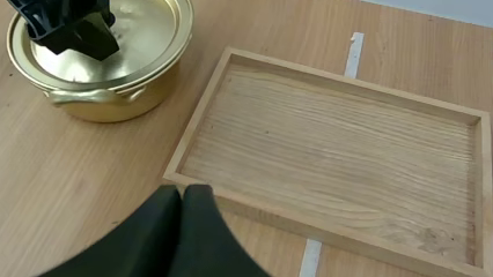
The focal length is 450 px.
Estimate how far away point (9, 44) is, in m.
0.401
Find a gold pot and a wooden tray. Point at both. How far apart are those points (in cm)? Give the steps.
Gold pot: pixel (117, 89), depth ≈ 36.7 cm
Wooden tray: pixel (368, 170), depth ≈ 39.4 cm
Offset in the image plane ≈ 22.5 cm
Depth offset = 39.4 - 36.7 = 2.7 cm
Total distance = √(offset in the image plane² + depth offset²) = √(22.5² + 2.7²) = 22.7 cm
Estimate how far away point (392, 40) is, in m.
0.507
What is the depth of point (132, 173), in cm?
40.1
